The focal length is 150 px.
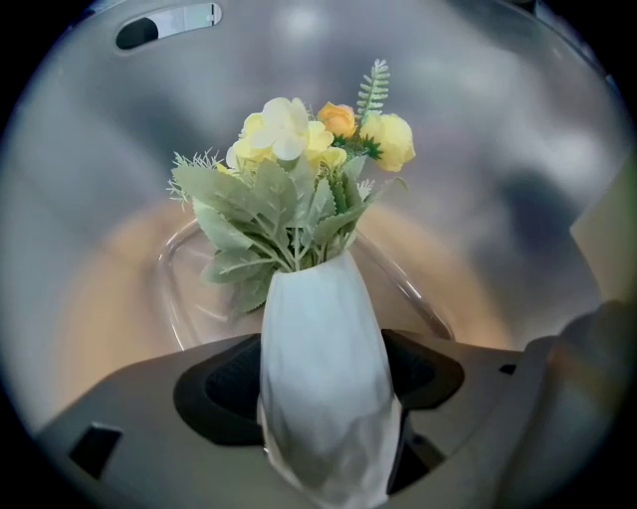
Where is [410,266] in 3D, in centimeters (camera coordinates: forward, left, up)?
(17.6, -11.5, -1.4)

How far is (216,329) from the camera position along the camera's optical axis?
0.354 feet

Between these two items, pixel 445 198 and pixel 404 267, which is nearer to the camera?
pixel 404 267

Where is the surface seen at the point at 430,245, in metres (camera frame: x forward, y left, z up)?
(0.198, -0.167, 0.016)

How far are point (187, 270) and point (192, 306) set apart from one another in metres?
0.041

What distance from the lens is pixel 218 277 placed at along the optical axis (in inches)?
3.74

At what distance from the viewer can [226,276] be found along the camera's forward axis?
9.6 centimetres

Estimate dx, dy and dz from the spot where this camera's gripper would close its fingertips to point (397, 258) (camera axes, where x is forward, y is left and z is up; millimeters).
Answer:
(69, -90, 49)

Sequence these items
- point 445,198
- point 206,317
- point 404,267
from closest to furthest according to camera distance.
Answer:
point 206,317
point 404,267
point 445,198

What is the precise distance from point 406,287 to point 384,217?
0.109 meters

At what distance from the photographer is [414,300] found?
0.502 ft

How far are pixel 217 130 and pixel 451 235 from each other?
1.519 feet

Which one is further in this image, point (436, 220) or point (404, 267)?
point (436, 220)

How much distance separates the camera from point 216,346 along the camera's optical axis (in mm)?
70

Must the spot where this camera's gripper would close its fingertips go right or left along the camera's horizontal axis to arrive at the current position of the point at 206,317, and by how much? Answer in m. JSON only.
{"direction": "left", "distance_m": 0.111}

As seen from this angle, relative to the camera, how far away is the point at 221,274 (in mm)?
95

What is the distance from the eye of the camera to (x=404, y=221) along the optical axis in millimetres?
214

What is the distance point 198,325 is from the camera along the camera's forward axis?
106 millimetres

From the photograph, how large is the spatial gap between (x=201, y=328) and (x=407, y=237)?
26.9 cm

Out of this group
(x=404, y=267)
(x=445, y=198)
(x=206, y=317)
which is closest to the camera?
(x=206, y=317)

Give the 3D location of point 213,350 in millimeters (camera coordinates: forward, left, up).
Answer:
(67, 62, -55)

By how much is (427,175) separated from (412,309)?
228 mm

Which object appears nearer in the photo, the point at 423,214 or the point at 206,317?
the point at 206,317

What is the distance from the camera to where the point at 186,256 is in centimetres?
13.5

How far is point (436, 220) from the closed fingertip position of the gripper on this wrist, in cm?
24.4

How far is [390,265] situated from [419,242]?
76mm
